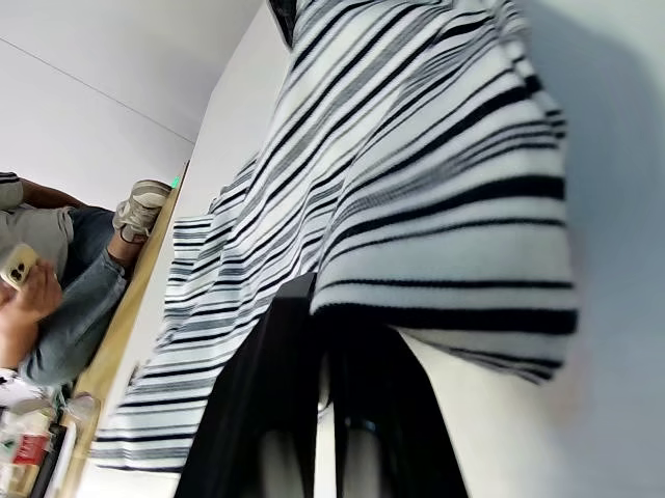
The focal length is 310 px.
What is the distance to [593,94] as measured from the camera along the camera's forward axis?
92 millimetres

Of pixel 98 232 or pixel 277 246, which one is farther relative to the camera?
pixel 98 232

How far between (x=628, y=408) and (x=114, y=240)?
38.88 inches

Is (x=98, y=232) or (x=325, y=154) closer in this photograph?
(x=325, y=154)

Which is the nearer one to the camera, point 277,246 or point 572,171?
point 572,171

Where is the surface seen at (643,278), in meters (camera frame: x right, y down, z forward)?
(0.070, 0.003, 0.070)

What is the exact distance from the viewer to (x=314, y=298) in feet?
0.245

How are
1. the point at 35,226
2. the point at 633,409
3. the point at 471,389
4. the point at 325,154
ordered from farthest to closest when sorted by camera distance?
1. the point at 35,226
2. the point at 325,154
3. the point at 471,389
4. the point at 633,409

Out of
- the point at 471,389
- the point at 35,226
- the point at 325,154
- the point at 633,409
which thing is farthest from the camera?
the point at 35,226

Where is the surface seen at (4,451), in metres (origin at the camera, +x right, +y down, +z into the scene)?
(-0.684, 0.388, 0.631)

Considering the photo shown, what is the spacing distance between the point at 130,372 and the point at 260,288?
312 mm

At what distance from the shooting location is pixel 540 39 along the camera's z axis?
4.32 inches

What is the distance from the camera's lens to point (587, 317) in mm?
76

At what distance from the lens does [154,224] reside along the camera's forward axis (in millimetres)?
841

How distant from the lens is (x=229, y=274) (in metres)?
0.238

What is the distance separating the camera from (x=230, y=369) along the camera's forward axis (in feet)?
0.201

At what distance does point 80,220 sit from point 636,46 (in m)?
1.194

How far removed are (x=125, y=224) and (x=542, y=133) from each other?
95.2cm

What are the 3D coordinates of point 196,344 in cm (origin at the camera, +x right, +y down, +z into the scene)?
(-9.6, 5.6, 22.3)

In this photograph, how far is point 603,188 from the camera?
0.270 feet

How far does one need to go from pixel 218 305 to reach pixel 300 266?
103 millimetres

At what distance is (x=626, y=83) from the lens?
8.7 centimetres

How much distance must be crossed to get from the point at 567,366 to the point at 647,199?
0.044 meters
